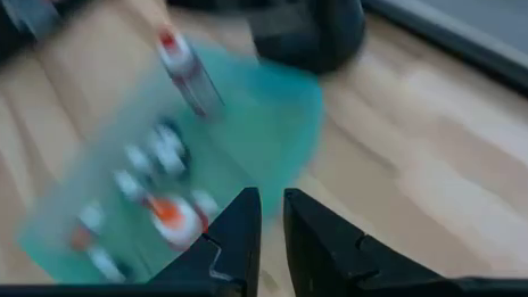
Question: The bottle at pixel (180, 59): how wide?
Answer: About 3.4 cm.

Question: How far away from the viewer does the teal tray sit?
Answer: About 37.9 cm.

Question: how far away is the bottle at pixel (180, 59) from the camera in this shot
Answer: About 34.9 cm.

